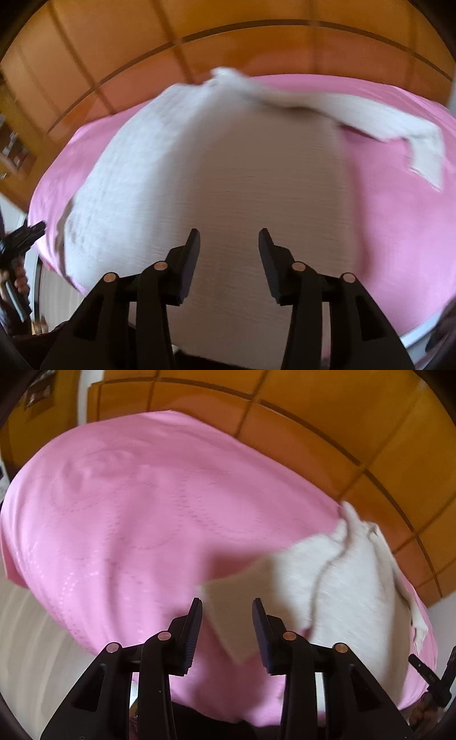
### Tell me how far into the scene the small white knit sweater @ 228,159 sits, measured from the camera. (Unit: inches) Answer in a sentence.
Along the camera's viewing axis, the small white knit sweater @ 228,159 is 8.6 in out.

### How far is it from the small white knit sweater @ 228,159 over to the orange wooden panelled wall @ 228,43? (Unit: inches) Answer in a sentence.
The orange wooden panelled wall @ 228,43 lies at a distance from the small white knit sweater @ 228,159 of about 14.1 in.

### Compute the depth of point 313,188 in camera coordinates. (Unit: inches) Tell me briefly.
Point 313,188 appears at a camera distance of 7.1 in.

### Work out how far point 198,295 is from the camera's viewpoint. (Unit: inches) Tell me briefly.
From the lens, point 198,295 is about 5.9 in away.

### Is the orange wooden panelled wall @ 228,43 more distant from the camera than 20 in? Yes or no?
no

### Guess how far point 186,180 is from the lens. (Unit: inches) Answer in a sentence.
From where the picture was taken, point 186,180 is about 8.6 in away.

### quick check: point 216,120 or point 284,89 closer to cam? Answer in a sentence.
Between point 284,89 and point 216,120, the nearer to the camera turns out to be point 216,120.

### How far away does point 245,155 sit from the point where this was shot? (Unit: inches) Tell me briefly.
Along the camera's viewing axis, point 245,155 is 8.6 in out.

